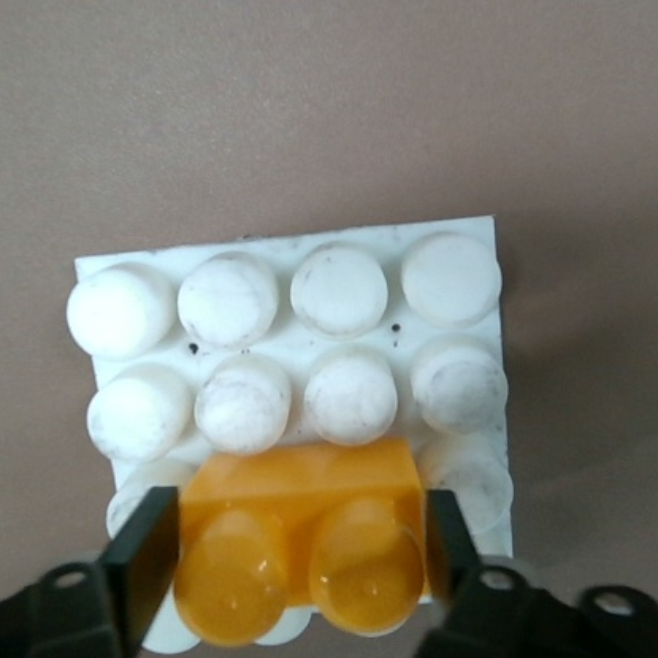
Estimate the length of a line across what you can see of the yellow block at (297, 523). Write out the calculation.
Actual size ≈ 4.3 cm
Endpoints: (291, 448), (305, 604)
Size in the image = √((305 - 291)² + (604 - 448)²) = 157 px
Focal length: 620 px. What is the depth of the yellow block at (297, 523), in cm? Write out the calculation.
Depth = focal length · actual size / size in the image = 620 · 4.3 / 157 = 17.0 cm
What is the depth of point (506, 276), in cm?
19.2
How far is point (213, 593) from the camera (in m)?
0.138
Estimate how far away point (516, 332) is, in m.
0.195
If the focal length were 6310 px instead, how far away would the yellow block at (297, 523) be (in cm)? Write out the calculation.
Depth = focal length · actual size / size in the image = 6310 · 4.3 / 157 = 172.8 cm
